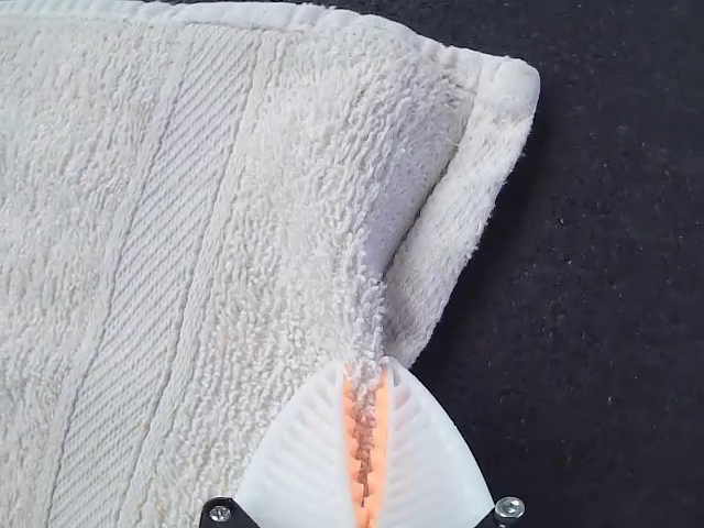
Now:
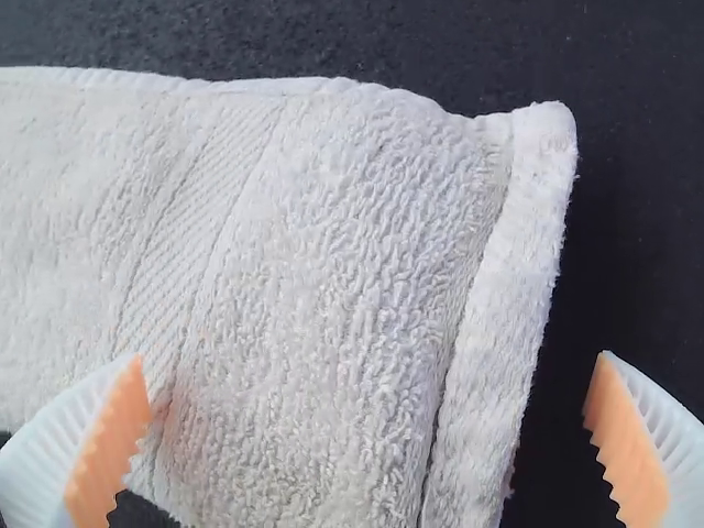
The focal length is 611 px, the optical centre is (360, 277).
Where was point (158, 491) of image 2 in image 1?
out of view
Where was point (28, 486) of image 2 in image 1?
out of view
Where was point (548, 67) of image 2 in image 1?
out of view
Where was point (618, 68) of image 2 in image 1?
out of view
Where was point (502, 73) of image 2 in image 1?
out of view
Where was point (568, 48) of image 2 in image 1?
out of view
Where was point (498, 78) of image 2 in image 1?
out of view
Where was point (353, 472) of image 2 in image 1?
out of view
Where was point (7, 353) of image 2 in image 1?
out of view
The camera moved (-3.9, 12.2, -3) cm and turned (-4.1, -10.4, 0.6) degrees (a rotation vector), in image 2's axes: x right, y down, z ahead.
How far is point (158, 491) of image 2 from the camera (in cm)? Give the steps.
Same point in image 1: out of view, so can't triangulate
Depth by eye: about 12.4 cm
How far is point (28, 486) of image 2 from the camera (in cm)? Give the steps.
Same point in image 1: out of view, so can't triangulate
Depth by eye: about 8.1 cm
